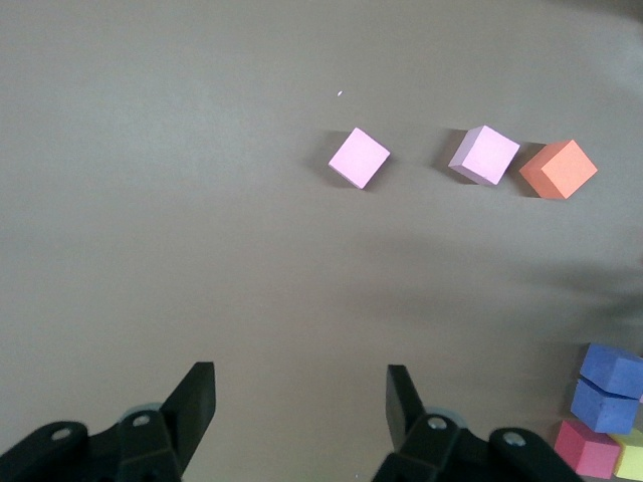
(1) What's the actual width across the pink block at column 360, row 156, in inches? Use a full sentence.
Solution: For the pink block at column 360, row 156, the width is 2 in.
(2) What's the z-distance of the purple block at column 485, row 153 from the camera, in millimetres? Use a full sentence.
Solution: Along the camera's viewing axis, the purple block at column 485, row 153 is 545 mm out.
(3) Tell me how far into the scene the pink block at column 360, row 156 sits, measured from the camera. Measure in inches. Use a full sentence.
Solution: Along the camera's viewing axis, the pink block at column 360, row 156 is 21 in out.
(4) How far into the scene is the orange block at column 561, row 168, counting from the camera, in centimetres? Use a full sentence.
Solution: Relative to the camera, the orange block at column 561, row 168 sits at a depth of 55 cm.
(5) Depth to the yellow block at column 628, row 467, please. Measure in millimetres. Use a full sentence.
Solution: The yellow block at column 628, row 467 appears at a camera distance of 621 mm.
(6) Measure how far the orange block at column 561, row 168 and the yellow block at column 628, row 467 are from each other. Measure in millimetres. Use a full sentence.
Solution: The distance from the orange block at column 561, row 168 to the yellow block at column 628, row 467 is 494 mm.
